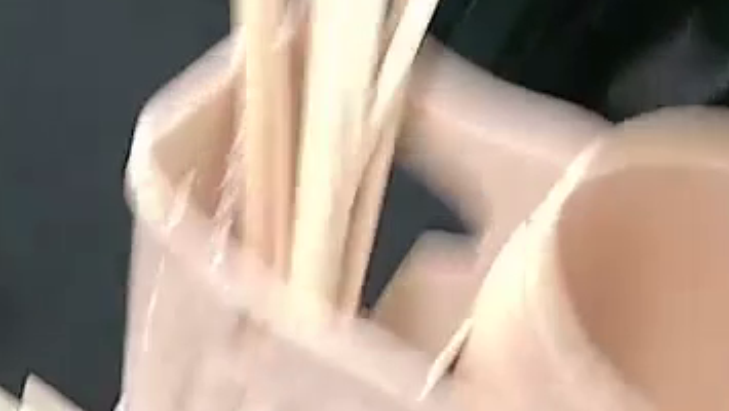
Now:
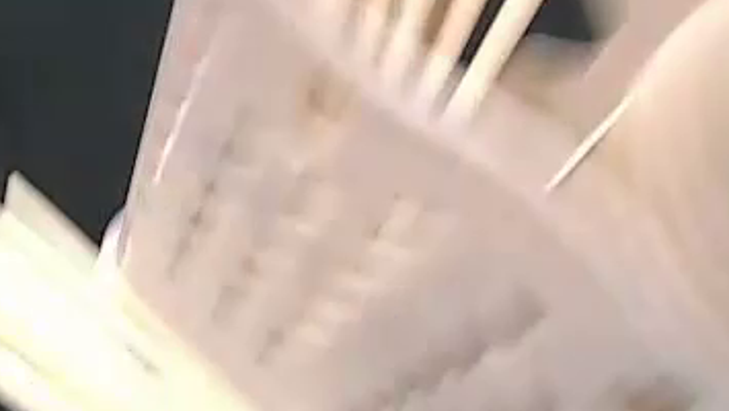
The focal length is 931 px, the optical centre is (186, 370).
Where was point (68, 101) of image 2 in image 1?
[69, 312]
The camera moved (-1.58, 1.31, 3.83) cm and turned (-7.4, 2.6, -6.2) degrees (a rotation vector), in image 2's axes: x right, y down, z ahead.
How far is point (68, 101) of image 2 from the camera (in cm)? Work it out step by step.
Same point in image 1: (69, 312)
Lens distortion: small
Without the rotation = (69, 312) rotated by (7.4, -2.6, 6.2) degrees = (37, 174)
Parallax in y = 174 - 101 = 73 px
Pixels from centre = 174 - 370 = -196 px
Depth = (focal length × move down - pixels from centre × move ahead) / parallax = (931 × 1.31 - (-196) × 3.83) / 73 = (1219.61 - (-750.68)) / 73 = 1970.29 / 73 = 27.0 cm
